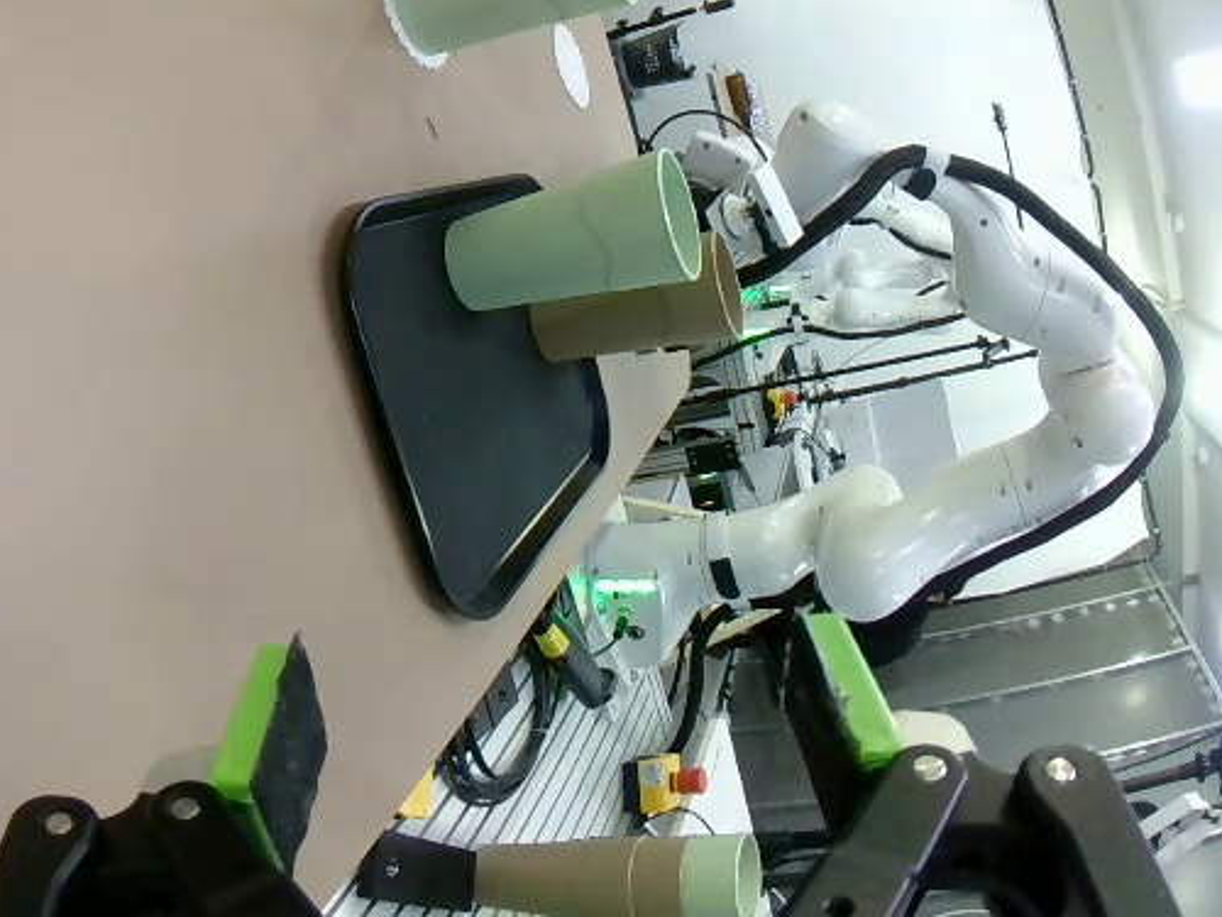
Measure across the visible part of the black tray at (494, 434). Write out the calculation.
Real size ≈ 26.3 cm
Edges: (422, 194), (539, 556)
Size in the image = √((539 − 422)² + (556 − 194)²) = 380 px
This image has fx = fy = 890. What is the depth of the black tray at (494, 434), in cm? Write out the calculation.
Depth = focal length × real size / size in the image = 890 × 26.3 / 380 = 61.6 cm
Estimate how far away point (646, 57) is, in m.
3.257
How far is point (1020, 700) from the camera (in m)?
3.494
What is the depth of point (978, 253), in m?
0.798
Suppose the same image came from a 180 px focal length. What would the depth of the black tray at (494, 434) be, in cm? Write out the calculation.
Depth = focal length × real size / size in the image = 180 × 26.3 / 380 = 12.5 cm
